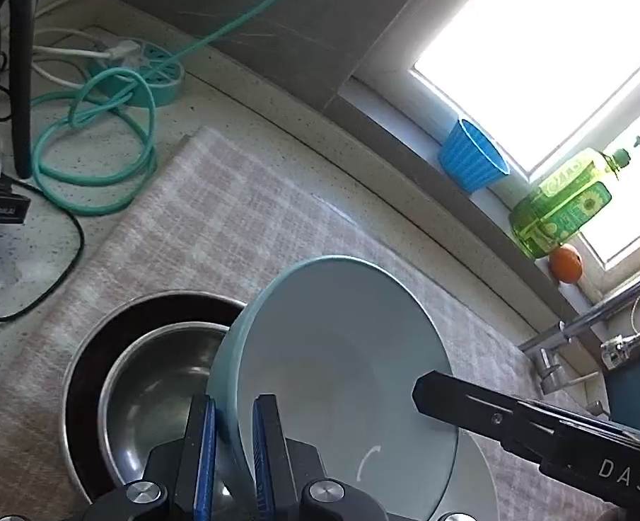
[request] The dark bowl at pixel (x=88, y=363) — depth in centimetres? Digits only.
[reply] 17.0
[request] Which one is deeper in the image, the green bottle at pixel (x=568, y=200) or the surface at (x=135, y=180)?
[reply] green bottle at pixel (x=568, y=200)
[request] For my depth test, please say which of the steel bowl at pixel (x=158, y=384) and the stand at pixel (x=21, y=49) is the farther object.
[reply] stand
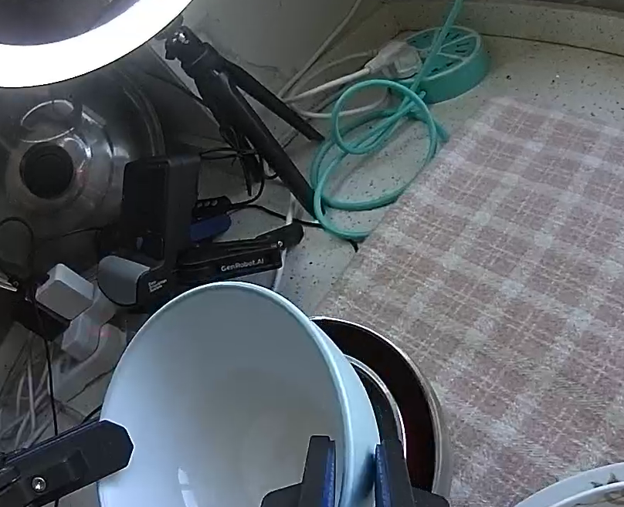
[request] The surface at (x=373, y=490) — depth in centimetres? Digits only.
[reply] 11.2
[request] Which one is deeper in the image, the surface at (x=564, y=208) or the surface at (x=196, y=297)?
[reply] surface at (x=564, y=208)
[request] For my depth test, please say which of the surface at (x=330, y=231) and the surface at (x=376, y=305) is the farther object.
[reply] surface at (x=330, y=231)
